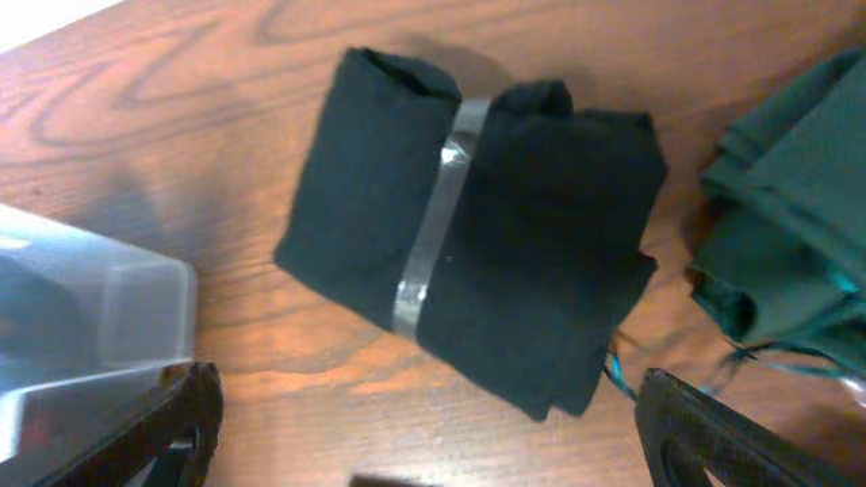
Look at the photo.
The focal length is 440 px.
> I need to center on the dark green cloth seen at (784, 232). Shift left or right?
right
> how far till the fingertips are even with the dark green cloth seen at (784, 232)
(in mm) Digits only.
73
